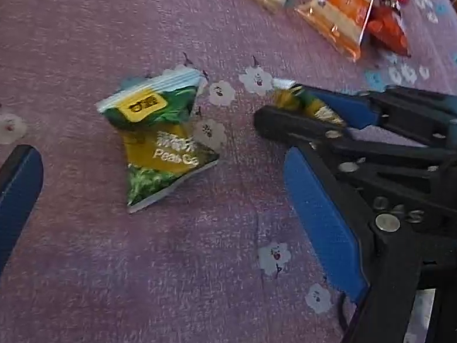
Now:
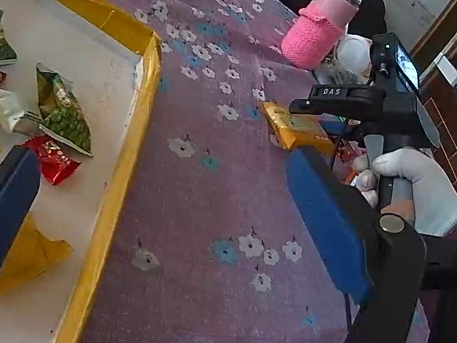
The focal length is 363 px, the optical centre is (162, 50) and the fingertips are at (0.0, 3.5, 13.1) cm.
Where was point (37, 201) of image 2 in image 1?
out of view
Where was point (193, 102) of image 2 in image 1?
out of view
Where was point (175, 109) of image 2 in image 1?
out of view
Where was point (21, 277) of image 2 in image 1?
out of view
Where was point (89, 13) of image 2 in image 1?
out of view
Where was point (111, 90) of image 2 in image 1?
out of view
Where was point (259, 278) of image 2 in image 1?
[205, 128]
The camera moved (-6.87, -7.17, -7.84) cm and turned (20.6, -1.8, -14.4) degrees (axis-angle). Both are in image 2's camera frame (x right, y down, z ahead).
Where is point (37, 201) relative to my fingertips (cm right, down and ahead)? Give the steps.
Match in image 1: out of view, so can't triangulate
Depth ~ 20.5 cm
Right of the camera ~ -7.9 cm
Down from the camera ~ 9.5 cm
From the fingertips = (right, down, depth) - fingertips = (-7.9, 9.5, 20.5) - (0.0, 3.5, 13.1) = (-7.9, 6.0, 7.4) cm
Between the fingers? no
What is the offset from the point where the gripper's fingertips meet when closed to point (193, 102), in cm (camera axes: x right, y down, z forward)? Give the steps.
Match in image 1: out of view, so can't triangulate
Depth ~ 38.0 cm
Right of the camera = (x - centre x) * depth / focal length = (193 - 162) * 38.0 / 363 = 3.2 cm
Down from the camera = (y - centre y) * depth / focal length = (102 - 50) * 38.0 / 363 = 5.4 cm
From the fingertips = (right, down, depth) - fingertips = (3.2, 5.4, 38.0) - (0.0, 3.5, 13.1) = (3.2, 1.9, 24.9) cm
Between the fingers? no
